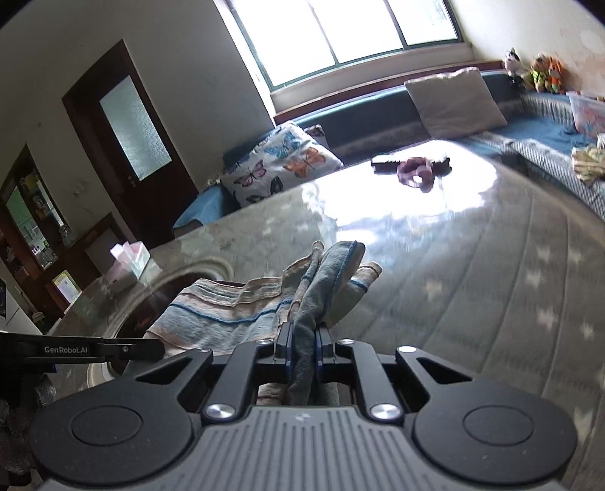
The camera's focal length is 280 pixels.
Q1. Which is nearest the camera out of the spot at pixel (124, 196) and the spot at pixel (426, 188)?
A1. The spot at pixel (426, 188) is nearer.

Q2. At what distance from the camera does the spot at pixel (197, 209) appear?
A2. Maybe 4.8 feet.

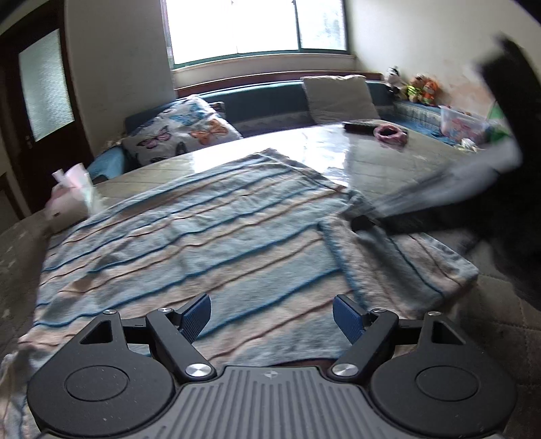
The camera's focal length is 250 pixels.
Q3. Which is nearest the camera out of the spot at pixel (333, 148) and the spot at pixel (387, 71)?
A3. The spot at pixel (333, 148) is nearer.

Q4. At what distance from the camera does the spot at pixel (85, 100) appear?
A4. Maybe 4.2 feet.

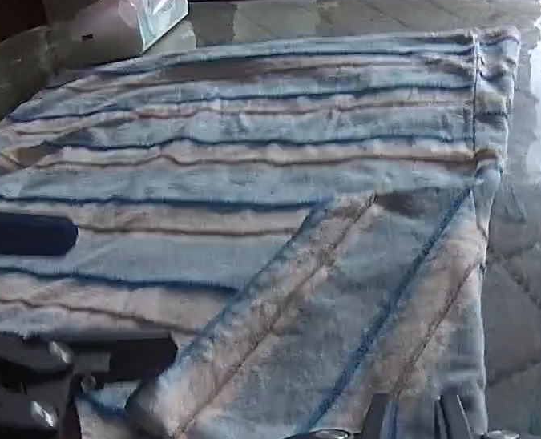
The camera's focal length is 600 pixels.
Q5. Which is nearest the camera out of the spot at pixel (442, 147) and the spot at pixel (151, 427)?
A5. The spot at pixel (151, 427) is nearer.

Q6. At what distance from the camera does the spot at pixel (222, 22) appear?
A6. Maybe 2.0 feet.

